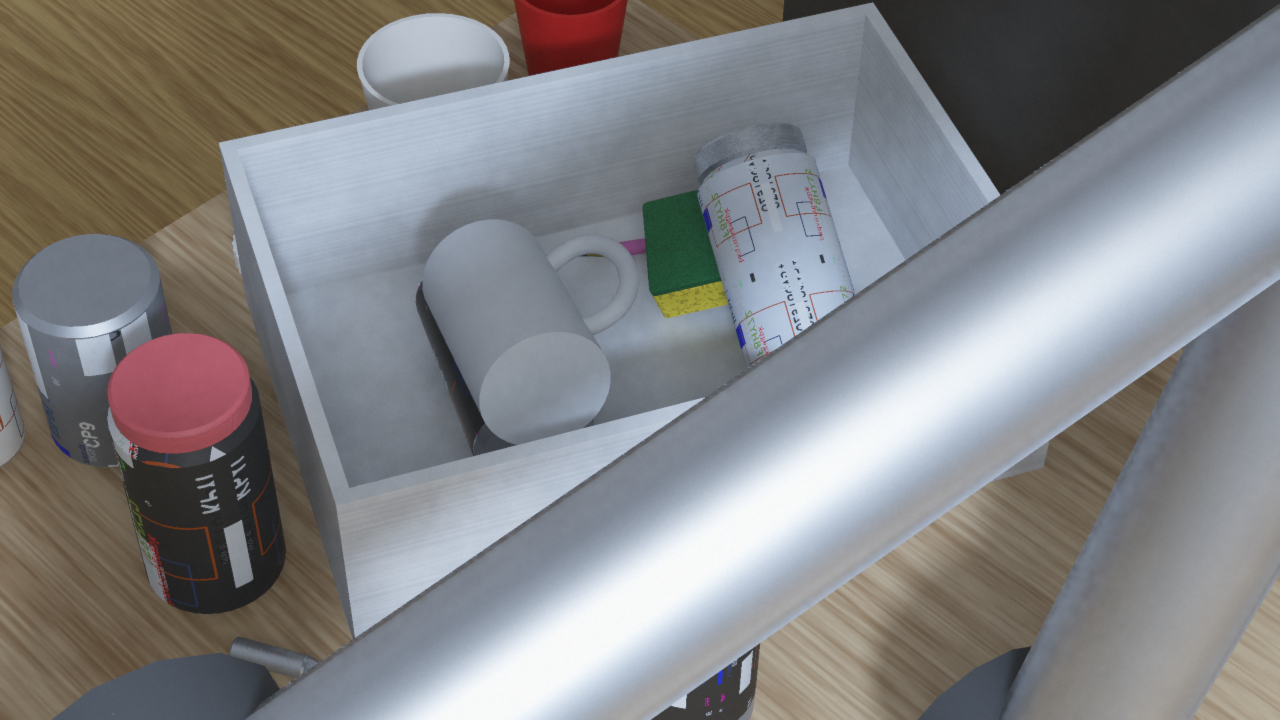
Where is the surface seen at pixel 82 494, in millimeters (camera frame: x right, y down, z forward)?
(-295, 71, 1154)

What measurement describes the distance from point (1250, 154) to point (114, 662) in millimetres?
676

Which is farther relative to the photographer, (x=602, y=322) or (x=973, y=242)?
(x=602, y=322)

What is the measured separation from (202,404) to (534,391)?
0.156 meters

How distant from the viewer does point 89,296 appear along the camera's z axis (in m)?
1.099

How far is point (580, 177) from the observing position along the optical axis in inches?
49.63

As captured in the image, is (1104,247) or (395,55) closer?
(1104,247)

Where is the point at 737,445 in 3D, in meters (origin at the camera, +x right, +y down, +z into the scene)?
(0.027, 0.023, 0.595)

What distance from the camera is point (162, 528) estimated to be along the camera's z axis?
104.7 cm

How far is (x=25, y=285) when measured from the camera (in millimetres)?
1104

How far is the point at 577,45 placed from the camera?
1309mm

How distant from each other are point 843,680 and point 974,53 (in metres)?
0.636

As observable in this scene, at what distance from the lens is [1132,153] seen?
61.1cm

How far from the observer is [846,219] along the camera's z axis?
1.298 m

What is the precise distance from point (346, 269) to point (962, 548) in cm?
38.6

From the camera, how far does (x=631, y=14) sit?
1.429 metres

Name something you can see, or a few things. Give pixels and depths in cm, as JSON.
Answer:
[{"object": "can", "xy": [86, 331], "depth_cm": 108.6}, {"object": "jar", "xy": [196, 472], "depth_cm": 101.5}]
